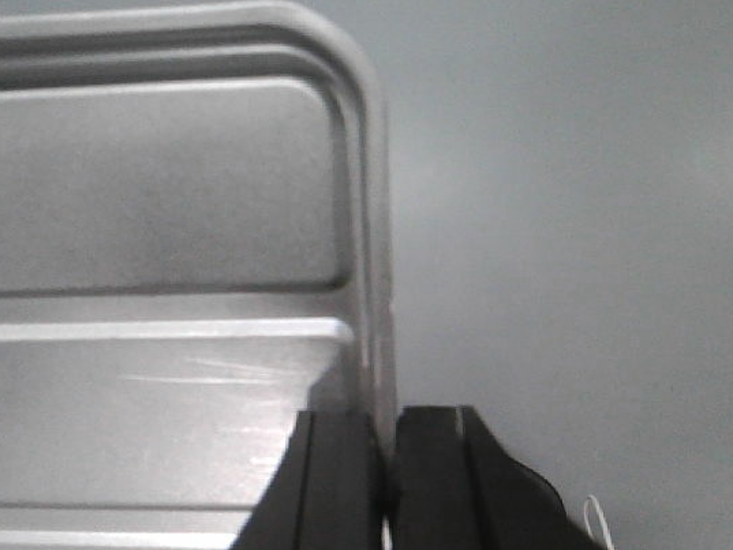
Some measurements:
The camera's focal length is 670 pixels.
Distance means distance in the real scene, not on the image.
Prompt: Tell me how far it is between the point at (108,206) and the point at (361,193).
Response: 5.3 cm

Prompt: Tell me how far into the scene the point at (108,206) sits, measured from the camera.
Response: 13.4 cm

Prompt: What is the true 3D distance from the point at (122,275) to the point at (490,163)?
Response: 99.6 cm

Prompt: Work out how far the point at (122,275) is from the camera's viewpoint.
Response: 13.5 cm

